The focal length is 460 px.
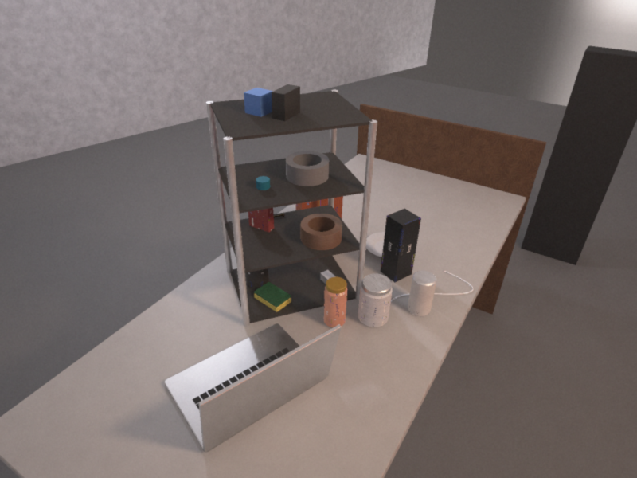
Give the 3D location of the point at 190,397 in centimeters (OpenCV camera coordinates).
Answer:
(-29.7, 37.0, 107.1)

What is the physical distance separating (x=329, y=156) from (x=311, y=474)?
824 mm

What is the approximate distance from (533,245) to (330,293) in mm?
1933

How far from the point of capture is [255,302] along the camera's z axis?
135.0 cm

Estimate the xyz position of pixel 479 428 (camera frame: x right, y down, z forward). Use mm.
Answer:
(618, 725, 1766)

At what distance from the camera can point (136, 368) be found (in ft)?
3.79

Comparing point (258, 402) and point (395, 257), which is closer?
point (258, 402)

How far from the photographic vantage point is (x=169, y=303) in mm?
1349

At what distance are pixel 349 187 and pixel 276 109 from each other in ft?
0.90

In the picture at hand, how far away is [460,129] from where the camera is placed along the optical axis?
1923 millimetres

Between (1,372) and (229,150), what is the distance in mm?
1678

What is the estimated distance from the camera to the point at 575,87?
2.21 meters

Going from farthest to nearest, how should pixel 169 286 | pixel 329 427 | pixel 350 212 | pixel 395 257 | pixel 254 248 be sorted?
pixel 169 286 → pixel 350 212 → pixel 395 257 → pixel 254 248 → pixel 329 427

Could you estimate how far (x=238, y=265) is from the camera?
3.801 feet

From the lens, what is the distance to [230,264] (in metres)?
1.45

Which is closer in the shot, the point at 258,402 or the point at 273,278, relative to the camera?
the point at 258,402

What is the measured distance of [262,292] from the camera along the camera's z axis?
1348 millimetres

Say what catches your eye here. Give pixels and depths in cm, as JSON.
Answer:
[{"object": "sponge", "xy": [272, 296], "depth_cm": 133.5}, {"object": "jar", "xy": [335, 302], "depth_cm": 121.8}, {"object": "laptop", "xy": [253, 388], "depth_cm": 91.8}]
